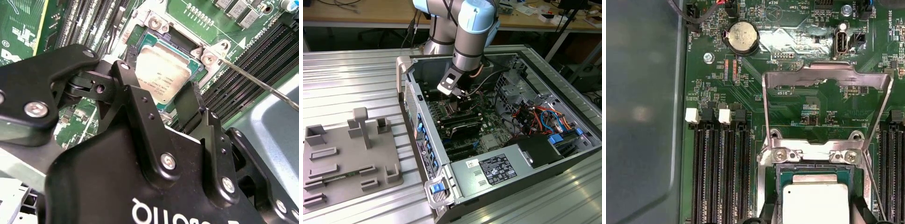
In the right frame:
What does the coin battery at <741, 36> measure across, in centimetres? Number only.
2.3
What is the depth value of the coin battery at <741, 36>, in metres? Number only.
0.159
